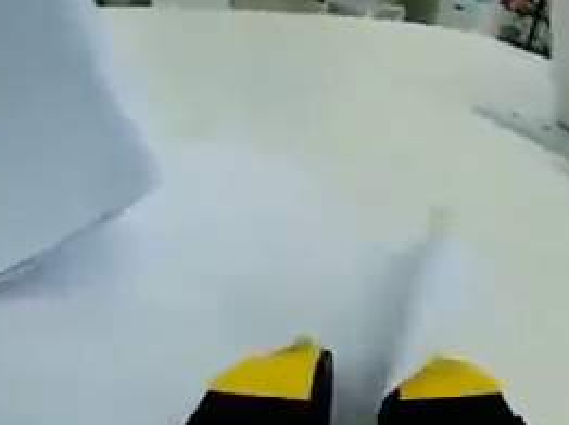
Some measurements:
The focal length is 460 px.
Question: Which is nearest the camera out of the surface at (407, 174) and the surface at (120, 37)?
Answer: the surface at (407, 174)

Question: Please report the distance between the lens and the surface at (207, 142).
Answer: ~25.1 centimetres

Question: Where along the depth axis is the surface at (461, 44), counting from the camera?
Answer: ~73.0 centimetres

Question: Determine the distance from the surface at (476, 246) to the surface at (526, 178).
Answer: ~10.7 centimetres

